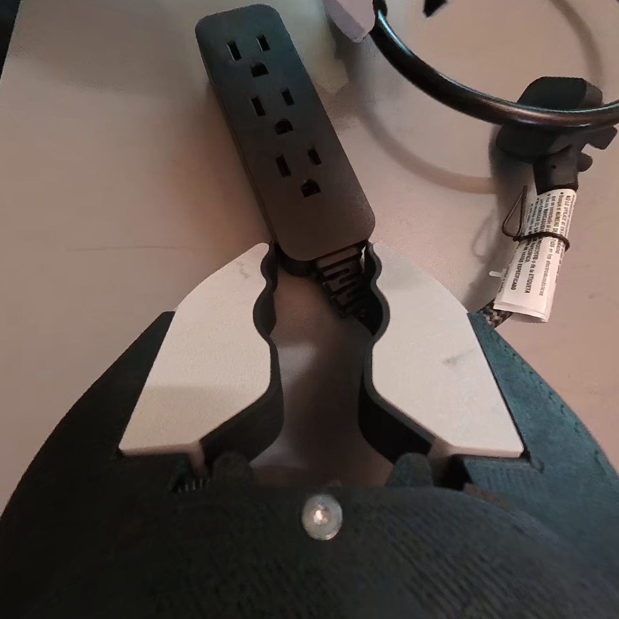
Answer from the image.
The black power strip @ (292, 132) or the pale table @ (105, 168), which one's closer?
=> black power strip
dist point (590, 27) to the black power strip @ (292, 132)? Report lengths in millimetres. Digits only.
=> 191
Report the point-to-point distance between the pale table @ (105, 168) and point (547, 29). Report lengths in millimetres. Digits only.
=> 242
